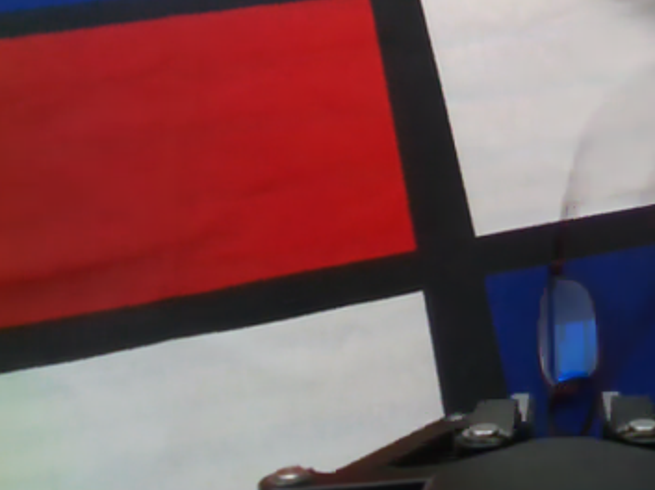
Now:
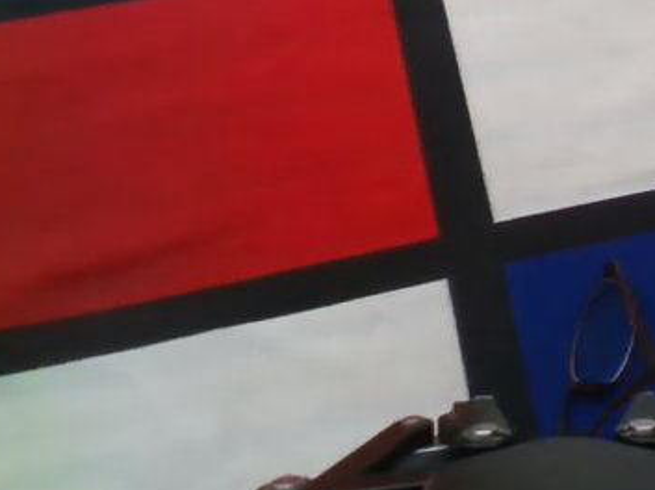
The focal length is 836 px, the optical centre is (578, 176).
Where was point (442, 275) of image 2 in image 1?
[418, 287]
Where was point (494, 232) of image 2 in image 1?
[475, 246]
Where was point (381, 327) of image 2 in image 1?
[354, 338]
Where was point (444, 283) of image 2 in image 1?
[420, 295]
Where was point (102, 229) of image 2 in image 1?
[67, 238]
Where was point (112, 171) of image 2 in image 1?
[82, 183]
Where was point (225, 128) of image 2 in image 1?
[202, 144]
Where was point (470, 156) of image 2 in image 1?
[452, 173]
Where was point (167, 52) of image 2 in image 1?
[149, 73]
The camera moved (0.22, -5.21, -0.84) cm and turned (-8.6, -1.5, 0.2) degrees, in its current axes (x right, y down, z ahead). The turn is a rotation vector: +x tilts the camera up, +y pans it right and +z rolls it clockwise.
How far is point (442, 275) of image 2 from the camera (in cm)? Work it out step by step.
Match in image 1: (418, 287)
Lens distortion: small
With the camera's turn undone = (418, 287) rotated by (8.6, 1.5, -0.2) degrees = (442, 161)
Disparity in y = 161 − 275 = -114 px
Pixels from centre = 161 − 176 = -15 px
Depth = (focal length × move down − pixels from centre × move ahead) / disparity = (836 × (-5.21) − (-15) × (-0.84)) / (-114) = (-4355.56 − 12.6) / (-114) = -4368.16 / (-114) = 38.3 cm
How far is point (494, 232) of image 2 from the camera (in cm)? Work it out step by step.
Match in image 1: (475, 246)
Lens distortion: small
With the camera's turn undone = (475, 246) rotated by (8.6, 1.5, -0.2) degrees = (497, 121)
Disparity in y = 121 − 232 = -111 px
Pixels from centre = 121 − 176 = -55 px
Depth = (focal length × move down − pixels from centre × move ahead) / disparity = (836 × (-5.21) − (-55) × (-0.84)) / (-111) = (-4355.56 − 46.2) / (-111) = -4401.76 / (-111) = 39.7 cm
